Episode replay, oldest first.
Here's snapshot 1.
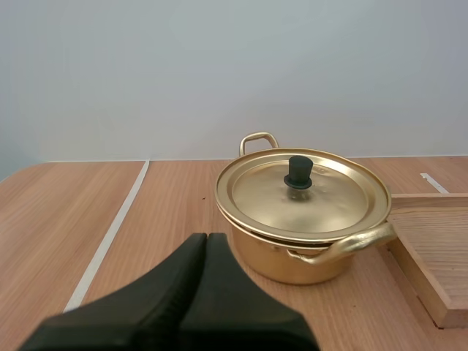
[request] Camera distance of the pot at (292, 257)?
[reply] Approximately 0.23 m.
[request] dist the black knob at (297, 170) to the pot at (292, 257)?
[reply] Approximately 0.08 m.
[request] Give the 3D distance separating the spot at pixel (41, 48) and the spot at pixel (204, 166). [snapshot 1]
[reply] Approximately 0.29 m.
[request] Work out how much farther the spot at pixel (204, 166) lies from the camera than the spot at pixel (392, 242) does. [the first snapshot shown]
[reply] Approximately 0.17 m.
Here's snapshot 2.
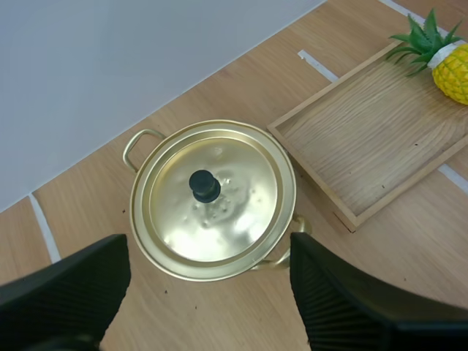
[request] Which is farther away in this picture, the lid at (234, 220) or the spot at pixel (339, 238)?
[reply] The spot at pixel (339, 238).
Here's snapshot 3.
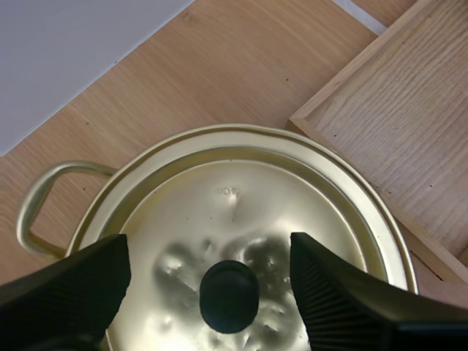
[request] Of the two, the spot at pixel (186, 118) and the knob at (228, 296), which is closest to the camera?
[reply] The knob at (228, 296).
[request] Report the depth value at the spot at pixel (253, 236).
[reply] Approximately 0.14 m.
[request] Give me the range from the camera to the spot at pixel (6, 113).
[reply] Approximately 0.24 m.
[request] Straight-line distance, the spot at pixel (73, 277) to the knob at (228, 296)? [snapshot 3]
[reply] Approximately 0.05 m.
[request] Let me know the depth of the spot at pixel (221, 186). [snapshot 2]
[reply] Approximately 0.28 m.
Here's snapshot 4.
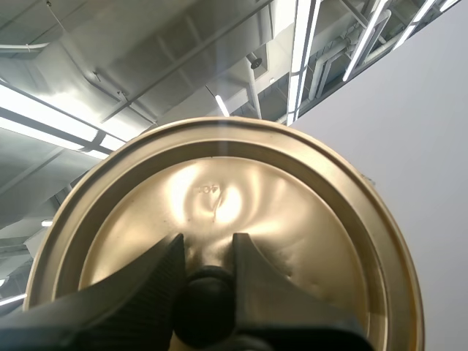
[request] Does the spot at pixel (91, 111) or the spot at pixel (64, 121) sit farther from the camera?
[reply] The spot at pixel (91, 111).
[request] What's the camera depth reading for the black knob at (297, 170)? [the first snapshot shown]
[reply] Approximately 0.27 m.
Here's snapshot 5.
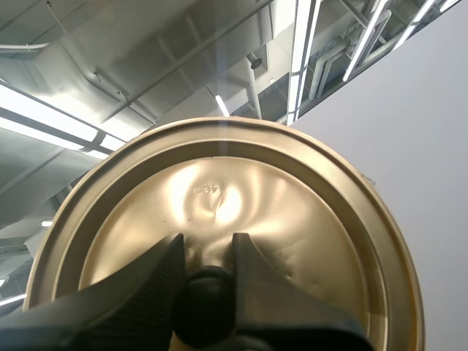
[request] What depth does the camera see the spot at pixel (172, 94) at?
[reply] Approximately 2.00 m.
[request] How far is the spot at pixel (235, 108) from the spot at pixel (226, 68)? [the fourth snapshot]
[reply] Approximately 0.92 m.
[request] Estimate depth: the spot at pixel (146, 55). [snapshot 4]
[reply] Approximately 1.62 m.
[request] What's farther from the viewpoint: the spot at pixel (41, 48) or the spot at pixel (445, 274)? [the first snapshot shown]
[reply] The spot at pixel (41, 48).
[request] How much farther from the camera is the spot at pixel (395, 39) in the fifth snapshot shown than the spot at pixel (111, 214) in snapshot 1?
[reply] 2.56 m.
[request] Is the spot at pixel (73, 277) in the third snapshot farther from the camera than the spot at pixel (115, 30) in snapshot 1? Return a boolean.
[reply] False
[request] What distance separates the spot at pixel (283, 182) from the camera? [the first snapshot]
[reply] Approximately 0.28 m.
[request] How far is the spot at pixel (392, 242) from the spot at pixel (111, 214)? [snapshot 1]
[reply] Approximately 0.33 m.
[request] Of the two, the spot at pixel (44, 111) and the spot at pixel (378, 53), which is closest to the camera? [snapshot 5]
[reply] The spot at pixel (44, 111).
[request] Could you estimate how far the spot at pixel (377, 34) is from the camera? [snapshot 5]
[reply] Approximately 2.53 m.
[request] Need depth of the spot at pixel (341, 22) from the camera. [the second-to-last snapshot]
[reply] Approximately 2.57 m.
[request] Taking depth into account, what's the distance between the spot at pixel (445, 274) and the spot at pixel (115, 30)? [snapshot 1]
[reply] Approximately 0.48 m.
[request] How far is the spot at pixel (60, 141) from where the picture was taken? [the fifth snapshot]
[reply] Approximately 1.37 m.
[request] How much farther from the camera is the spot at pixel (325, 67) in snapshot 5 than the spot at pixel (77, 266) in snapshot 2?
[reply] 2.96 m.
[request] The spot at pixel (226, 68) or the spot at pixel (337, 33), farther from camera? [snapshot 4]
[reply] The spot at pixel (337, 33).
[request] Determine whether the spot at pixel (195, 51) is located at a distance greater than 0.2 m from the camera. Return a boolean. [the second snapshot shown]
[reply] True
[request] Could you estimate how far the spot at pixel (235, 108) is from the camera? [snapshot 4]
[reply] Approximately 2.96 m.
